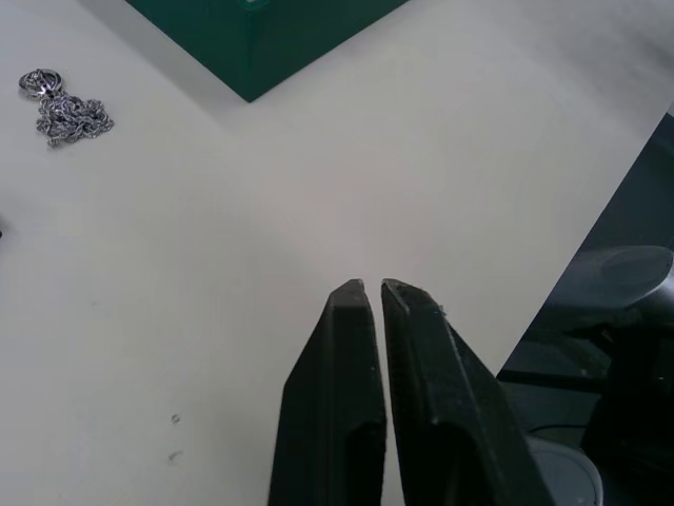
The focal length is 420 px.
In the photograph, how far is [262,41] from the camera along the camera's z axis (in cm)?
20.1

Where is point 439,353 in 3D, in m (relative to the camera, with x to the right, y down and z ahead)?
(0.017, 0.016, 0.067)

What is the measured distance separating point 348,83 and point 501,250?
13.6 cm

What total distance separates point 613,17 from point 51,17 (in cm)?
42.0

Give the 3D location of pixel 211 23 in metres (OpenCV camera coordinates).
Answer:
(-0.062, -0.114, 0.205)

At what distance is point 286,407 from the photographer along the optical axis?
0.214ft

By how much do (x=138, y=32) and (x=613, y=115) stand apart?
31.9cm

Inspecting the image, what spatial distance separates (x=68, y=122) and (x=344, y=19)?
0.538 ft

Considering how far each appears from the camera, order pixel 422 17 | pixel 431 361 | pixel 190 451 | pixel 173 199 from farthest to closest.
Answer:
pixel 422 17 > pixel 173 199 > pixel 190 451 > pixel 431 361

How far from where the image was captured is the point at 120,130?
0.21 m

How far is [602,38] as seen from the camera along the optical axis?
1.089 feet

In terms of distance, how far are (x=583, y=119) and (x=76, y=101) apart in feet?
1.03

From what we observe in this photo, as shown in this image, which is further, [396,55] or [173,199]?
[396,55]

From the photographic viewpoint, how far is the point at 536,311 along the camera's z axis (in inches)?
8.33

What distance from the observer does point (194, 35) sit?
0.22 m

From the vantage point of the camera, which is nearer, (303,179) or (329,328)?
(329,328)

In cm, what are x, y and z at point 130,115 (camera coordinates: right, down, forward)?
(-10.8, -7.2, 21.6)

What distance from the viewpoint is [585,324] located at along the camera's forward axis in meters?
0.42

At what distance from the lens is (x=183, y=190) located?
203 mm

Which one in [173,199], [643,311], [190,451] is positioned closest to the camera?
[190,451]

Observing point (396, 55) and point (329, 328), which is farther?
point (396, 55)

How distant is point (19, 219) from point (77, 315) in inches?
2.15

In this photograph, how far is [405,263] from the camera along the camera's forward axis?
0.21 metres
